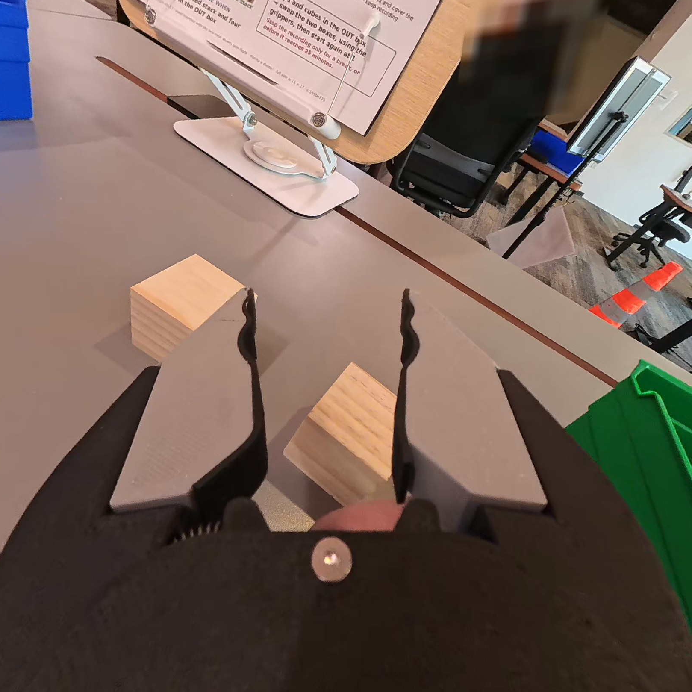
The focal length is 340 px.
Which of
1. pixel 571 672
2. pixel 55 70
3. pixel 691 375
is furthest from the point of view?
pixel 691 375

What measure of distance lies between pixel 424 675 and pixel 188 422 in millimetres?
58

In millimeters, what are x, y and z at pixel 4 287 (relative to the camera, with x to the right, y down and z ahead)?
(-214, -37, 203)

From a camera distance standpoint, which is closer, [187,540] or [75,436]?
[187,540]

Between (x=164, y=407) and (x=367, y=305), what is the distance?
27.5 cm

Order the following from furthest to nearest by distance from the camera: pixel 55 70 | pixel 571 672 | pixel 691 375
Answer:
pixel 691 375 → pixel 55 70 → pixel 571 672

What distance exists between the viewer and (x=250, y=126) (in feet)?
1.531

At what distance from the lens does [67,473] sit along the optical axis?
2.52 inches

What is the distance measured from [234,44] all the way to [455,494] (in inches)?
15.82

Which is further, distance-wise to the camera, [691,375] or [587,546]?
[691,375]

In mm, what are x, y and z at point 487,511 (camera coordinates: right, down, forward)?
(24, 29, 64)

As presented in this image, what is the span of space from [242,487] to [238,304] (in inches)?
2.48

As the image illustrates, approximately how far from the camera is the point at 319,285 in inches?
12.95

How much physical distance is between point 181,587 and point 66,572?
20 millimetres

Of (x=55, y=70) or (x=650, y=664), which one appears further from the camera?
(x=55, y=70)

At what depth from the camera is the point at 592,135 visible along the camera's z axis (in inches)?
51.74

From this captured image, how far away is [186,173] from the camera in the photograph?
35.8 centimetres

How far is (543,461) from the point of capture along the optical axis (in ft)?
0.236

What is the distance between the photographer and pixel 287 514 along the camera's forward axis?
19.4 cm

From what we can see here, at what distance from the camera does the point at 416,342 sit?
103mm

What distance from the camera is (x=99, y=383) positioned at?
0.192 meters

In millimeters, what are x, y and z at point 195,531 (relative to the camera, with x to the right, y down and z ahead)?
(-29, 35, 67)

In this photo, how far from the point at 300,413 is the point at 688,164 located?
7273 mm
